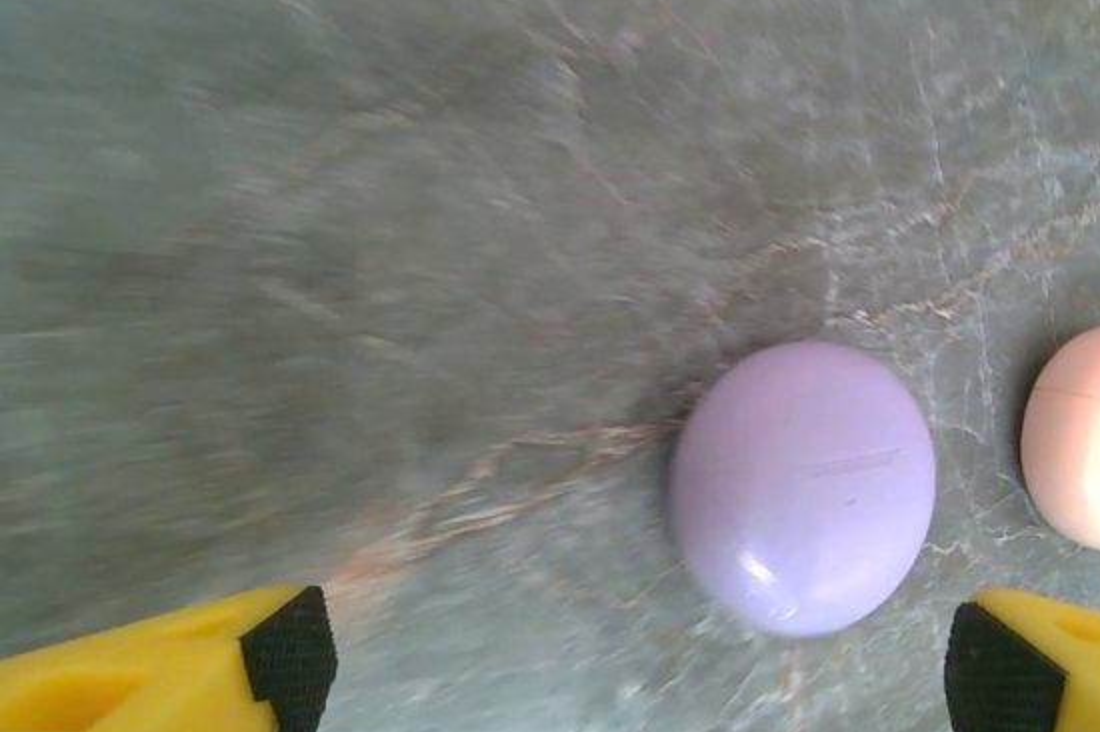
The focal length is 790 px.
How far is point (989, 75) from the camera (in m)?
0.164
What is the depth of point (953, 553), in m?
0.166
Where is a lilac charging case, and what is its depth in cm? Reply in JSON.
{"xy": [803, 465], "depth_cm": 12.6}
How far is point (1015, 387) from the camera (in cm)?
17.2
